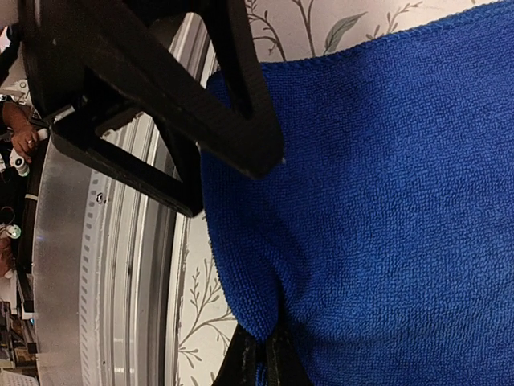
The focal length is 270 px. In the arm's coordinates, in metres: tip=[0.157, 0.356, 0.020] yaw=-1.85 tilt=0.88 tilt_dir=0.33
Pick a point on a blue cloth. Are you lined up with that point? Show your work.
Blue cloth: pixel (379, 233)
Going straight down, the gripper lands at: (279, 324)
Offset right in the image ≈ 0.042 m
Offset up in the image ≈ 0.034 m
Image right, in the arm's axes = (cos(yaw), sin(yaw)) = (cos(-1.85), sin(-1.85)) = (-0.276, -0.961)
Image up, in the arm's axes = (-sin(yaw), cos(yaw)) = (0.961, -0.276)
Move = offset right * image right + offset up * image up = 0.042 * (-0.276, -0.961) + 0.034 * (0.961, -0.276) = (0.021, -0.050) m
Goal = tip + move = (0.157, 0.356) + (0.021, -0.050) = (0.178, 0.306) m
Length of the move = sqrt(0.021^2 + (-0.050)^2) = 0.054 m
Lined up (within 0.02 m)? 0.054 >= 0.02, so no
